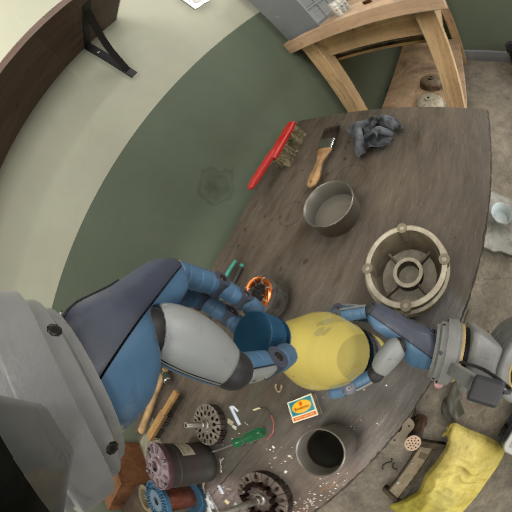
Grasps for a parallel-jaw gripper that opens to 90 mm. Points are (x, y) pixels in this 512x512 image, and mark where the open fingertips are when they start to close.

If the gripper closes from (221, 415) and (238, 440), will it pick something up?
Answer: No

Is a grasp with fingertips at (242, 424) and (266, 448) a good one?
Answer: Yes

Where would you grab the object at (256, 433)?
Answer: [[246, 428], [255, 447]]

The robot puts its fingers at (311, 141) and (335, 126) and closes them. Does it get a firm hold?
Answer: No

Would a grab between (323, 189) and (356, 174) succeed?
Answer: No

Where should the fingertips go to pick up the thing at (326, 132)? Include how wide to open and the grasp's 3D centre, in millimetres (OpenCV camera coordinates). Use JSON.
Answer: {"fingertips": [[314, 157], [334, 153]], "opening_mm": 64, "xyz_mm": [180, -265, 552]}

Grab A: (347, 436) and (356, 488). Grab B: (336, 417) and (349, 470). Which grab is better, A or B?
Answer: B

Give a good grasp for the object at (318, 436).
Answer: [[320, 421], [349, 464]]

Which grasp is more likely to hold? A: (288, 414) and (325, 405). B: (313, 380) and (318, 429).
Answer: A

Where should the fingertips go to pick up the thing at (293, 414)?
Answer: [[288, 421], [325, 393]]

